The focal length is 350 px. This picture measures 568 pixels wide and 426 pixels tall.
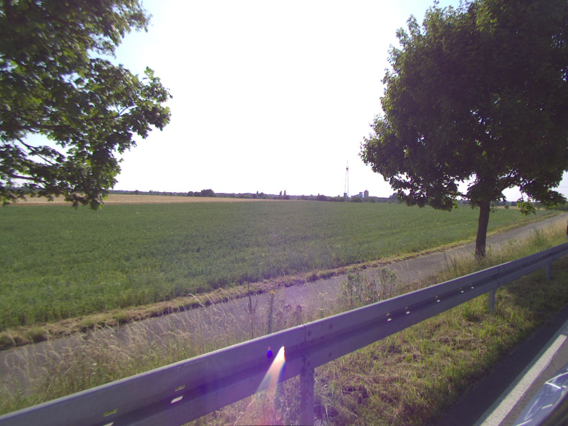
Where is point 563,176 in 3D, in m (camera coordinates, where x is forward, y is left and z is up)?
(12.88, -9.98, 1.24)

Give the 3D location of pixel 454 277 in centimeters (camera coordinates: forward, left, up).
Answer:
(1189, -564, -204)

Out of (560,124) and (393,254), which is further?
(393,254)

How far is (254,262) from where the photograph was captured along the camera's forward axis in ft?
50.9

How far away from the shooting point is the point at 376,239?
86.7 feet

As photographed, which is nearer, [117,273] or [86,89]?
[86,89]

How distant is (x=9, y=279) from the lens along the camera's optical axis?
11.6 meters

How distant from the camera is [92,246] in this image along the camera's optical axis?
61.5 ft

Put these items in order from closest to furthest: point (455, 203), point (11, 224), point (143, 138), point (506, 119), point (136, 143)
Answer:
point (143, 138)
point (136, 143)
point (506, 119)
point (455, 203)
point (11, 224)

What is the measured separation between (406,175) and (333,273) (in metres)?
4.87

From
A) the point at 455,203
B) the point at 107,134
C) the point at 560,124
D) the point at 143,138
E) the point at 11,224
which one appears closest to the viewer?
the point at 107,134

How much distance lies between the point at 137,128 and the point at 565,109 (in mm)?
11917

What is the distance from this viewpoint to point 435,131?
11.3 meters

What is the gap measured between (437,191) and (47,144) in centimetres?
1167

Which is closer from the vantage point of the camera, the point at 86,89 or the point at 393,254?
the point at 86,89

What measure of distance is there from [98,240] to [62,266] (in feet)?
24.5

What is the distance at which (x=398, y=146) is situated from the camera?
14.1 m

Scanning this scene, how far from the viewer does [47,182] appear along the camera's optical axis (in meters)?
3.85

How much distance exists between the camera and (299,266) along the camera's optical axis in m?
15.7

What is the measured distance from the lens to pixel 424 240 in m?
24.8

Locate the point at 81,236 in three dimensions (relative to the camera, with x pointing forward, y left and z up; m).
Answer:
(22.77, 13.26, -1.46)

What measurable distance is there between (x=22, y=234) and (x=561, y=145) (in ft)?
95.4

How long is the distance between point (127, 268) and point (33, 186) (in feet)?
36.6
